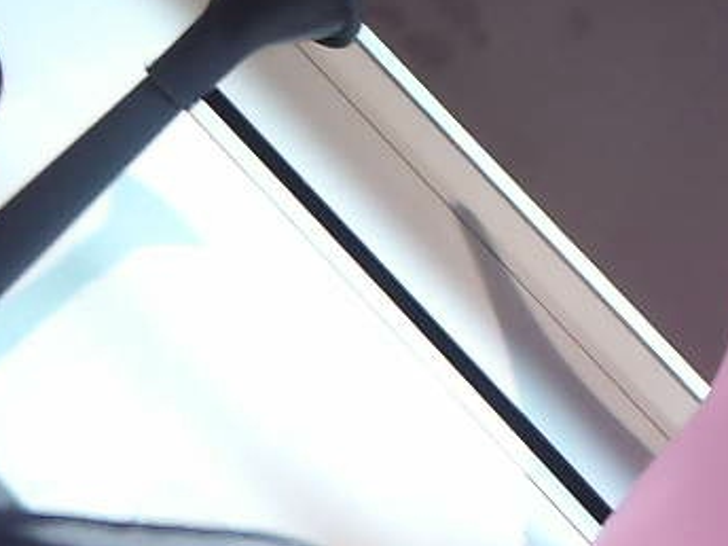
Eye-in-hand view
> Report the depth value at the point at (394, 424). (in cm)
49.0 cm or so.
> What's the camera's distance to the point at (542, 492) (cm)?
It's about 50.5 cm away.
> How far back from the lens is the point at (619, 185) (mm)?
Estimated at 565 mm.
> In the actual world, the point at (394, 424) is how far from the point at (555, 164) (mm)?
That's roughly 204 mm.
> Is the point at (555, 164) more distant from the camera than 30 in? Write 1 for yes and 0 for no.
0
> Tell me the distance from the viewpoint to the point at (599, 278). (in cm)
Its depth is about 60.8 cm.
